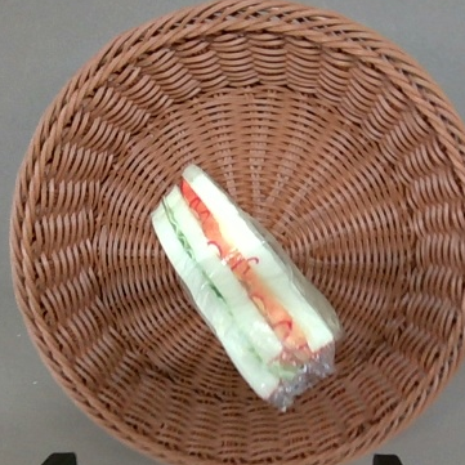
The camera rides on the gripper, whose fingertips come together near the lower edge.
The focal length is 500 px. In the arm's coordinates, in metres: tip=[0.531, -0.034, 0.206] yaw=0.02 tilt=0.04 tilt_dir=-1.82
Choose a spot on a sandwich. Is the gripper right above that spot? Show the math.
Sandwich: at (244, 285)
Spot straight below the gripper: (242, 374)
Gap right in the picture ≈ 0.000 m
Gap up in the picture ≈ 0.040 m
Picture right, in the arm's axes = (cos(yaw), sin(yaw)) = (cos(0.02), sin(0.02)) = (1.000, 0.020)
Picture up, in the arm's axes = (-sin(yaw), cos(yaw)) = (-0.020, 1.000)
Move = gap right × picture right + gap up × picture up = 0.000 × (1.000, 0.020) + 0.040 × (-0.020, 1.000) = (-0.001, 0.040) m
New position = tip + move = (0.531, -0.034) + (-0.001, 0.040) = (0.530, 0.006) m
Length of the move = √((-0.001)² + 0.040²) = 0.040 m
Lined up (within 0.02 m)? 0.040 ≥ 0.02, so no
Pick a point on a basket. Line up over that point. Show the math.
Basket: at (366, 205)
Spot straight below the gripper: (242, 374)
Gap right in the picture ≈ 0.078 m
Gap up in the picture ≈ 0.077 m
Picture right, in the arm's axes = (cos(yaw), sin(yaw)) = (cos(0.02), sin(0.02)) = (1.000, 0.020)
Picture up, in the arm's axes = (-sin(yaw), cos(yaw)) = (-0.020, 1.000)
Move = gap right × picture right + gap up × picture up = 0.078 × (1.000, 0.020) + 0.077 × (-0.020, 1.000) = (0.076, 0.079) m
New position = tip + move = (0.531, -0.034) + (0.076, 0.079) = (0.607, 0.045) m
Length of the move = √(0.076² + 0.079²) = 0.110 m
Lined up before moving (within 0.02 m)? 0.110 ≥ 0.02, so no
